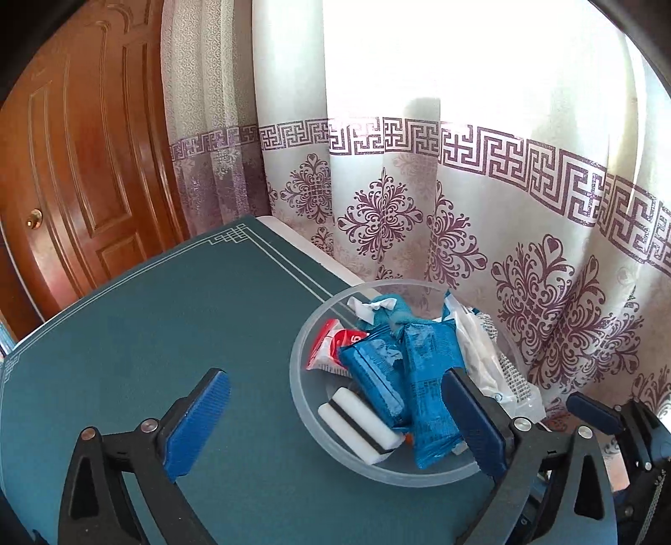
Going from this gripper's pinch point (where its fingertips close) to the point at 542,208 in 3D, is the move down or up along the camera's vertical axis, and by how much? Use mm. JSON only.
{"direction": "up", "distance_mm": 103}

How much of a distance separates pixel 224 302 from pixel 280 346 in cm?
11.5

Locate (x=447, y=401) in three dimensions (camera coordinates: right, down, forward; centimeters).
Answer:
(4.8, 4.7, 9.9)

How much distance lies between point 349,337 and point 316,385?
58 millimetres

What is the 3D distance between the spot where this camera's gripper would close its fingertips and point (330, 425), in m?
0.07

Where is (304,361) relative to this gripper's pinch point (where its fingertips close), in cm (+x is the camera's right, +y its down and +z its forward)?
(-3.0, 2.4, 9.2)

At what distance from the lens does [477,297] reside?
276 millimetres

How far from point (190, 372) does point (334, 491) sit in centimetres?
19.2

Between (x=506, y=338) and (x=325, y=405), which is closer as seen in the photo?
(x=325, y=405)

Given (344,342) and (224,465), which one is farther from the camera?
(344,342)

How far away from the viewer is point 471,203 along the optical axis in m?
0.23

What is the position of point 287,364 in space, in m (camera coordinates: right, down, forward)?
(-0.052, 0.071, 0.255)

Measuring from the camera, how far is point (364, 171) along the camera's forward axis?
0.29 metres

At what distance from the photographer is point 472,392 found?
8.3 centimetres

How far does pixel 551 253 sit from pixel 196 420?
247mm

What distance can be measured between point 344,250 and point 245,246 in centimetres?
18.8

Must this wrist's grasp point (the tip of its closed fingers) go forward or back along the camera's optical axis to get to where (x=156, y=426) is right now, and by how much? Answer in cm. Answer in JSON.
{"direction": "back", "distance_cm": 6.9}

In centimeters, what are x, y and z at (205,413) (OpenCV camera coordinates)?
(-5.1, 4.6, 8.3)

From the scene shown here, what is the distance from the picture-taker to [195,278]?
0.37 meters

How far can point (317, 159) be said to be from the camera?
0.44 m

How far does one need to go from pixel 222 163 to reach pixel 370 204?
0.35m

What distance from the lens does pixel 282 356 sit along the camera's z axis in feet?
0.86

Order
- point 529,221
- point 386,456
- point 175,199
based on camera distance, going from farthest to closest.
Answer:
point 175,199
point 529,221
point 386,456

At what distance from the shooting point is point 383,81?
0.760 feet

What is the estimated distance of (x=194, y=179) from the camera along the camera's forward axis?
45.7 cm

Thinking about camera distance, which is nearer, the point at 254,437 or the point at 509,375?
the point at 509,375

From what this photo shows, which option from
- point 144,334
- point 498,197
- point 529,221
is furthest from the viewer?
point 144,334
